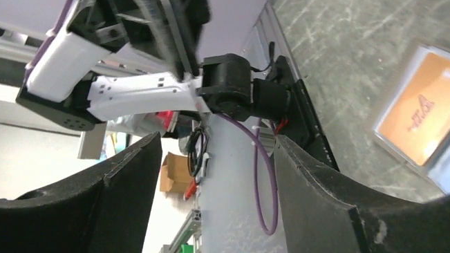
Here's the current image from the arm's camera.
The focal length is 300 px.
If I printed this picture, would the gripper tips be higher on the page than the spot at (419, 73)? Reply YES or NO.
NO

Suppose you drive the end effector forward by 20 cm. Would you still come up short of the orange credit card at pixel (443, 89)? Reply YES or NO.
NO

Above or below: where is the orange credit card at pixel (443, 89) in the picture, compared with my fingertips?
above

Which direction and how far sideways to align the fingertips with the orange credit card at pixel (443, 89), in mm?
right: 182

